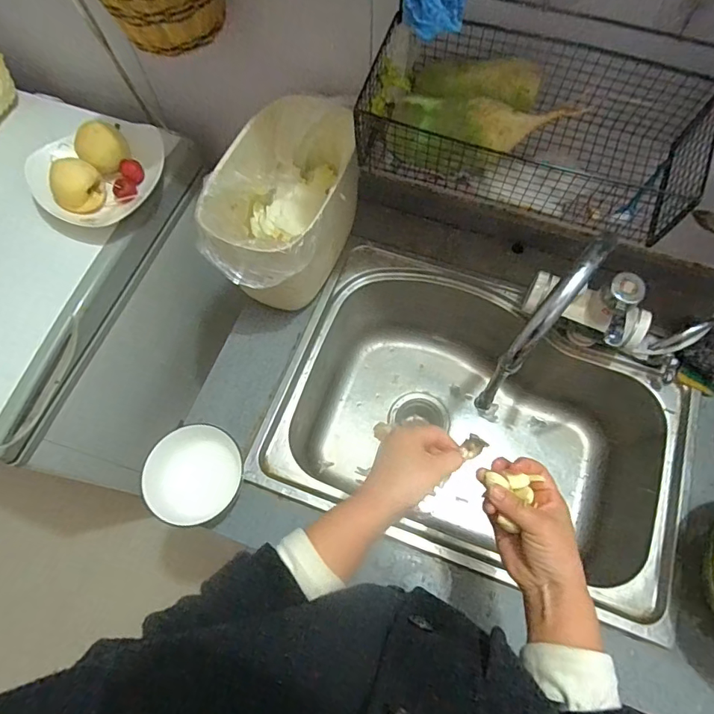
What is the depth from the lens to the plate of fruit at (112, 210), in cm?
70.8
